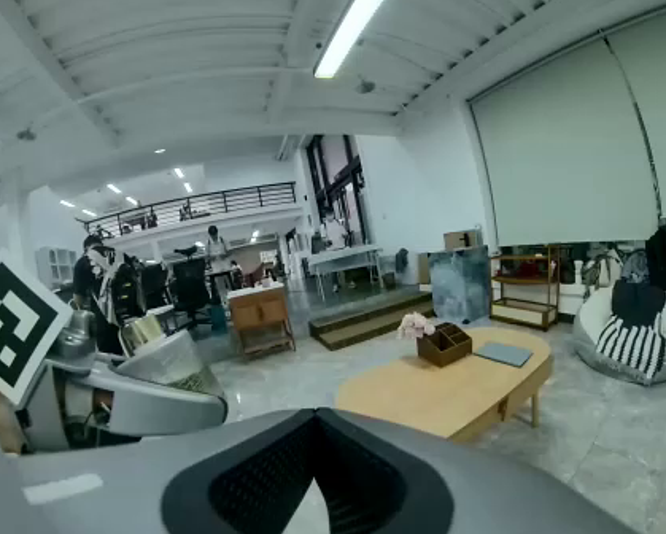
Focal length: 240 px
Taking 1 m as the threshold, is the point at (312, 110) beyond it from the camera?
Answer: Yes.
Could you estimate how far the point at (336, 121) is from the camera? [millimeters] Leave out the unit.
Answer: 2839
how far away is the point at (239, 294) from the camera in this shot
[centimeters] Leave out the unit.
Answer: 223.1
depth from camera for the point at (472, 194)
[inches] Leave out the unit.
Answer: 96.4
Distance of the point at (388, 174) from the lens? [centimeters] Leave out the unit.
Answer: 370.1
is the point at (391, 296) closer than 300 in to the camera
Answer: Yes.
